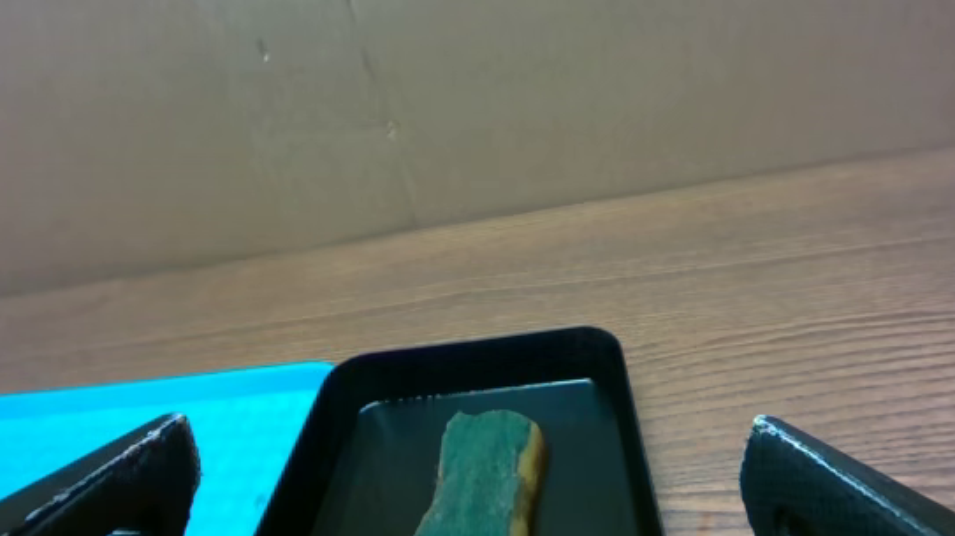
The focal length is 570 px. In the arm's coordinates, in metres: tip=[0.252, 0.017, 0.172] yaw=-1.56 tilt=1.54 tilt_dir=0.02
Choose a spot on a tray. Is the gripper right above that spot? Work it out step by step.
Tray: pixel (352, 496)
Going straight down, the gripper lands: below the image
Offset right in the image ≈ -0.108 m
Offset up in the image ≈ 0.154 m
Image right, in the arm's axes = (cos(yaw), sin(yaw)) = (cos(-1.56), sin(-1.56)) = (0.011, -1.000)
Image up, in the arm's axes = (-sin(yaw), cos(yaw)) = (1.000, 0.011)
Move = offset right × image right + offset up × image up = -0.108 × (0.011, -1.000) + 0.154 × (1.000, 0.011) = (0.153, 0.110) m
Goal = tip + move = (0.252, 0.017) + (0.153, 0.110) = (0.405, 0.127) m
Length of the move = √(0.153² + 0.110²) = 0.188 m
Lined up (within 0.02 m)? 0.188 ≥ 0.02, so no
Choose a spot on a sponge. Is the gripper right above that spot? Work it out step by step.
Sponge: pixel (493, 443)
Going straight down, the gripper lands: below the image
Offset right in the image ≈ -0.021 m
Offset up in the image ≈ 0.150 m
Image right, in the arm's axes = (cos(yaw), sin(yaw)) = (cos(-1.56), sin(-1.56)) = (0.011, -1.000)
Image up, in the arm's axes = (-sin(yaw), cos(yaw)) = (1.000, 0.011)
Move = offset right × image right + offset up × image up = -0.021 × (0.011, -1.000) + 0.150 × (1.000, 0.011) = (0.150, 0.023) m
Goal = tip + move = (0.252, 0.017) + (0.150, 0.023) = (0.402, 0.040) m
Length of the move = √(0.150² + 0.023²) = 0.152 m
Lined up (within 0.02 m)? 0.152 ≥ 0.02, so no
